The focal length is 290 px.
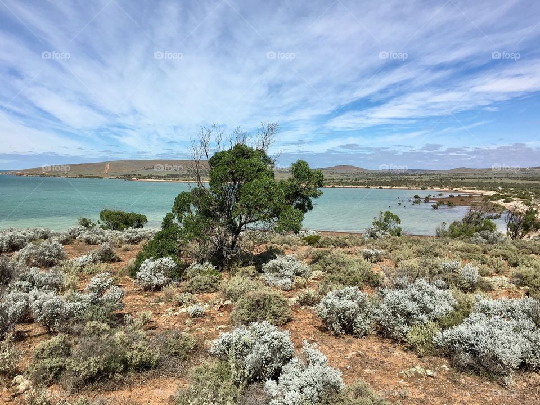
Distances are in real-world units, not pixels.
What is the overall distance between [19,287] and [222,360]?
20.0 ft

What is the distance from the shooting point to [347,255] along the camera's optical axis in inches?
476

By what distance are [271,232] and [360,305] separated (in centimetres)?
491

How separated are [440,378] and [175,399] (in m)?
3.70

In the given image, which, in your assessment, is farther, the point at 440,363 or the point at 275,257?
the point at 275,257

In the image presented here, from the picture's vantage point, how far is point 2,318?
5066mm

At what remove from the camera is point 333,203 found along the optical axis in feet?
169

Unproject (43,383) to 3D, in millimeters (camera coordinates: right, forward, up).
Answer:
(-3132, 3961, -2495)

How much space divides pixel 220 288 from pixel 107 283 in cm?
281

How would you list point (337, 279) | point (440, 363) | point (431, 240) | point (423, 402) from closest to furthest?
point (423, 402) < point (440, 363) < point (337, 279) < point (431, 240)

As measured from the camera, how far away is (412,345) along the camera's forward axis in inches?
199

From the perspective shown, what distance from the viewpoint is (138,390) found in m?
4.00

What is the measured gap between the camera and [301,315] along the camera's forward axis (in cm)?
670

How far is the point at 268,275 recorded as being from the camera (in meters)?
8.84

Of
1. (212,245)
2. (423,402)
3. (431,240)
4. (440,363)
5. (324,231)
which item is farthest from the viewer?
(324,231)

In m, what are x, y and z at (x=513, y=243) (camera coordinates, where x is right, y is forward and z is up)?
(11.57, 13.62, -1.93)

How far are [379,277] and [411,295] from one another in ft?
8.24

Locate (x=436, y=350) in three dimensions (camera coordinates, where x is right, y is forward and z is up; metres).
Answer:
(2.74, 4.71, -2.43)

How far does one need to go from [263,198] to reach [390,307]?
5050 mm

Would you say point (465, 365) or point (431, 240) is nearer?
point (465, 365)

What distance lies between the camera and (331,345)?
5.25m

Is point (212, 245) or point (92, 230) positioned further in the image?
point (92, 230)

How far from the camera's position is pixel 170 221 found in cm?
1034
